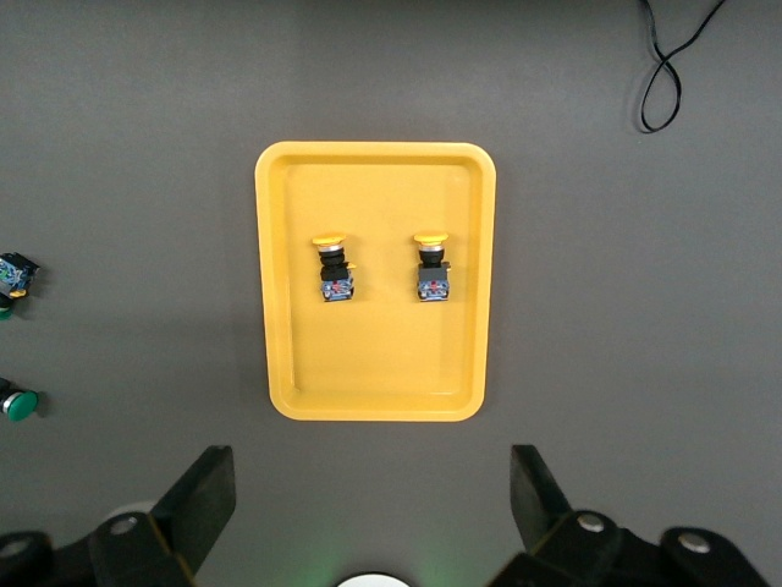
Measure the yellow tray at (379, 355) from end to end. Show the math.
True span ≈ 33.3 cm
Opposite edges: (372, 420), (375, 144)
Apparent span = √((375 − 372)² + (420 − 144)²) = 276 px
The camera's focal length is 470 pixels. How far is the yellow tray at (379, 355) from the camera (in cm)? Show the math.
Depth = focal length × true span / apparent span = 470 × 33.3 / 276 = 56.7 cm
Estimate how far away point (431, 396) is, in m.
0.609
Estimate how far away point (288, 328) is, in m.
0.583
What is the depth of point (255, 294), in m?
0.586
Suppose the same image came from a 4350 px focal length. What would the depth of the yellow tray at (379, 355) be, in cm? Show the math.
Depth = focal length × true span / apparent span = 4350 × 33.3 / 276 = 524.8 cm
